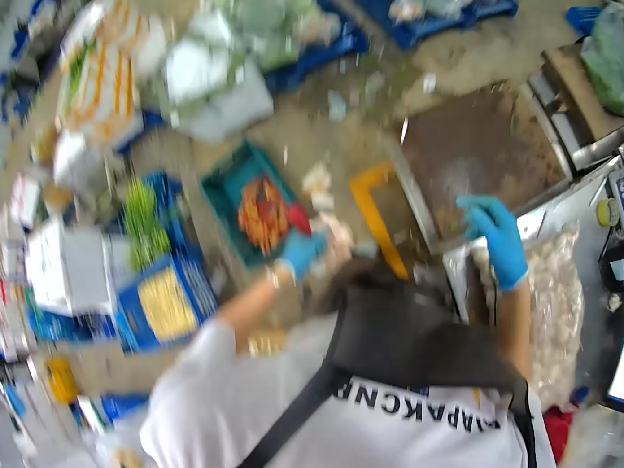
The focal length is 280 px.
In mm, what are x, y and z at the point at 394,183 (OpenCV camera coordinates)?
(449, -272, 1438)

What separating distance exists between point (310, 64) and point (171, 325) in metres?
1.859

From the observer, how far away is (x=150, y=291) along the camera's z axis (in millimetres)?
1521

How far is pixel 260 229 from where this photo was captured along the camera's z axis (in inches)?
61.33

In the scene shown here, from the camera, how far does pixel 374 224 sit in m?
1.440

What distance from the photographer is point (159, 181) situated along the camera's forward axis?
5.285 feet

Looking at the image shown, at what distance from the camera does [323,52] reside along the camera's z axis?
1512 mm

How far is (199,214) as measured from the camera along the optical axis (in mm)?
1771

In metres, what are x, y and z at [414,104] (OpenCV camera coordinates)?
(0.600, -0.743, 1.401)

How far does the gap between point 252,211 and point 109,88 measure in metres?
1.523

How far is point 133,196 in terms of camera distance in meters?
1.590

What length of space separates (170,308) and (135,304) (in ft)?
0.839

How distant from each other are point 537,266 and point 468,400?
0.454 meters

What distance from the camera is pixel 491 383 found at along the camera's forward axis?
220 mm

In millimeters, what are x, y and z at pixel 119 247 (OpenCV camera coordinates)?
(-1218, 99, 1441)

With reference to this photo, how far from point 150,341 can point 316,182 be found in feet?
4.710

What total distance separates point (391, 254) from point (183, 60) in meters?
1.512

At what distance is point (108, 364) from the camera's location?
201.6cm
